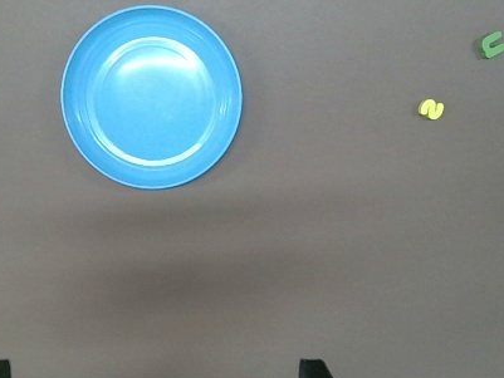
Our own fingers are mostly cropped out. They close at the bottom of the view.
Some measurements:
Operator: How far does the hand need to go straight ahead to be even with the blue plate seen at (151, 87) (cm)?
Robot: 39.3 cm.
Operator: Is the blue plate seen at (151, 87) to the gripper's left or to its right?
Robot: Left.
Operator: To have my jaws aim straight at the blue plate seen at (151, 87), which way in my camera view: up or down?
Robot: Up.
